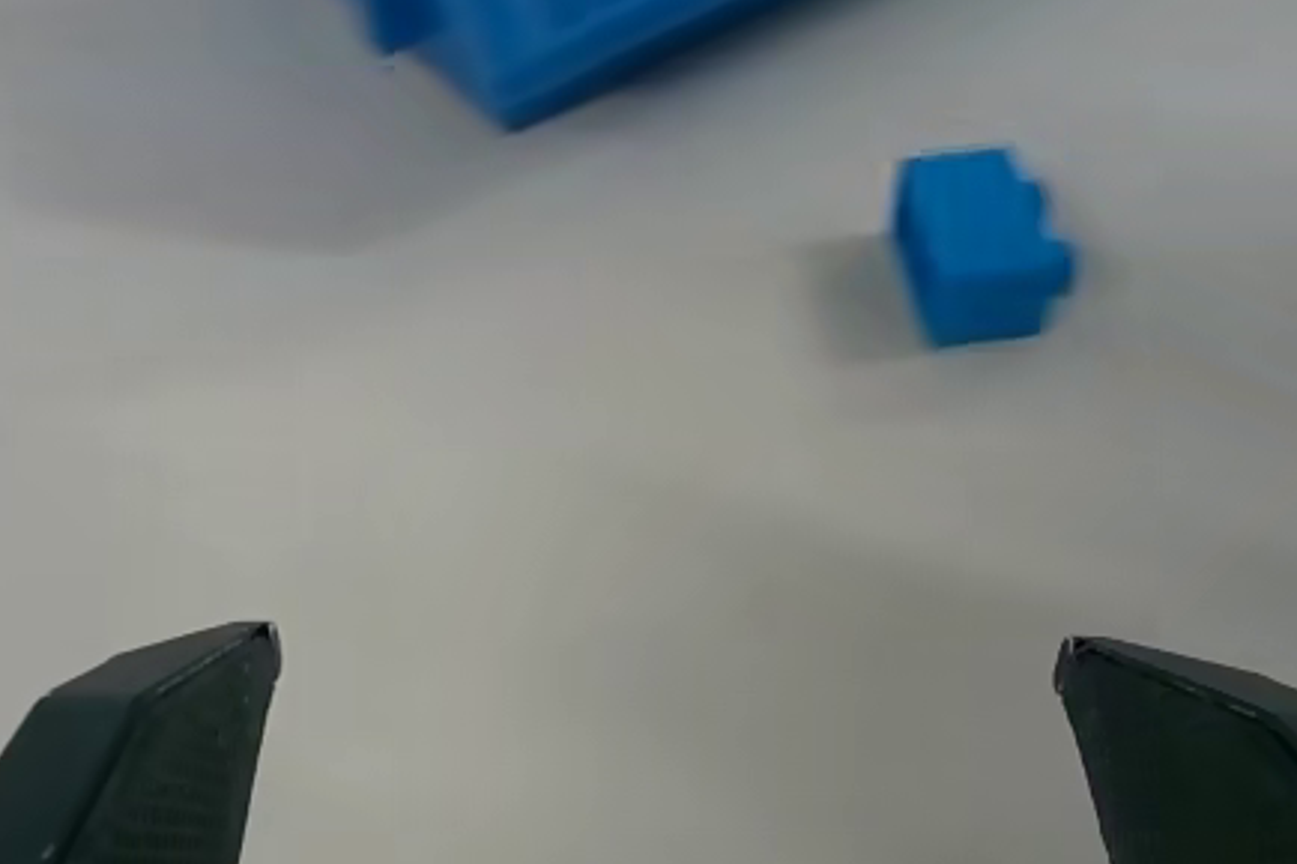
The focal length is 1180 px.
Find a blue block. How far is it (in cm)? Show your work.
Location: (981, 246)
Endpoints: (901, 255), (1055, 235)
Size in the image = sqrt((1055 - 901)^2 + (255 - 235)^2) = 155 px
True size ≈ 2.4 cm
Depth = focal length * true size / size in the image = 1180 * 2.4 / 155 = 18.3 cm
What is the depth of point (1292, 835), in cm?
7.1
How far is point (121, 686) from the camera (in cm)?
7.8
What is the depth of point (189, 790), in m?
0.080
